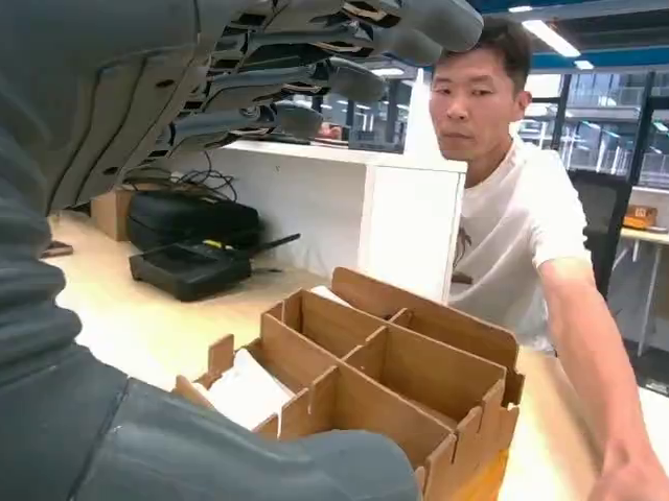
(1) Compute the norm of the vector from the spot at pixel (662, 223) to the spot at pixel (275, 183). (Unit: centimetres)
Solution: 268.0 centimetres
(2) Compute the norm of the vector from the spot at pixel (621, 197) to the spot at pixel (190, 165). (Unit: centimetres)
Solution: 114.4 centimetres
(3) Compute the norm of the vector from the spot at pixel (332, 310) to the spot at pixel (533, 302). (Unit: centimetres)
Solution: 49.4 centimetres
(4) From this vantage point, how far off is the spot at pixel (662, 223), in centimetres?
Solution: 259.6 centimetres
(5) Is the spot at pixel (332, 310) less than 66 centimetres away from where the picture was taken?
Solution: yes
